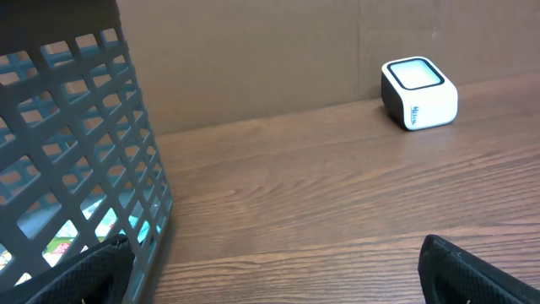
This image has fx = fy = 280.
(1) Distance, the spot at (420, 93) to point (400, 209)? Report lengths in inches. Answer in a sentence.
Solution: My estimate is 8.8 inches.
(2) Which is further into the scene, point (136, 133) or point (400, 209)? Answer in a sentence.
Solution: It's point (400, 209).
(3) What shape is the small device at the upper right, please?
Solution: It is roughly a cube with rounded edges.
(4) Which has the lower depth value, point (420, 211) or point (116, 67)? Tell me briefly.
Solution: Point (116, 67).
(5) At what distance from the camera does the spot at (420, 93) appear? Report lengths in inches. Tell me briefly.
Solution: Approximately 17.4 inches.
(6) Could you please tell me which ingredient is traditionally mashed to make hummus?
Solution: Chickpeas
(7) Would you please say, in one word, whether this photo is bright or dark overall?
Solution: Bright
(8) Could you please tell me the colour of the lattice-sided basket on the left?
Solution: Dark blue-grey
